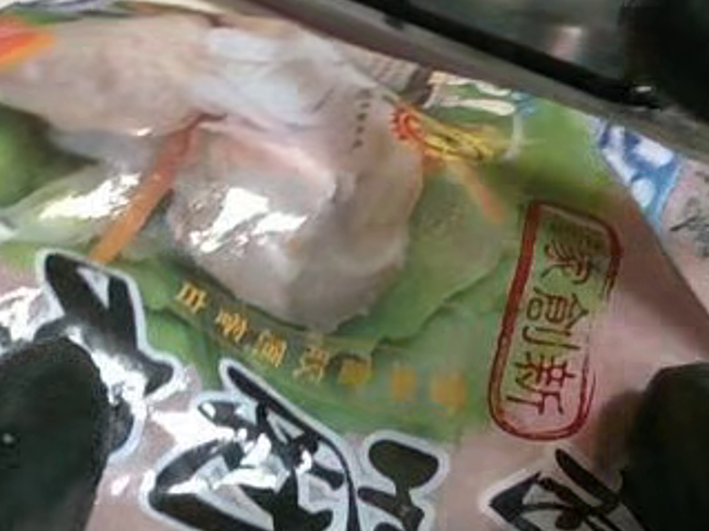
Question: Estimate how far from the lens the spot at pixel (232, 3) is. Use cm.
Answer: 32.2cm

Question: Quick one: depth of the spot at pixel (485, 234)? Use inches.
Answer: 4.8in

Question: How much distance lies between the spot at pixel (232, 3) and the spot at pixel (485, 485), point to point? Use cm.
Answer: 26.0cm

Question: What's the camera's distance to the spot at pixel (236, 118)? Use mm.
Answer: 133mm

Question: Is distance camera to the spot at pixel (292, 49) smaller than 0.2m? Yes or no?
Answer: yes

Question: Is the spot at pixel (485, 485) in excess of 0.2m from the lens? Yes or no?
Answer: no

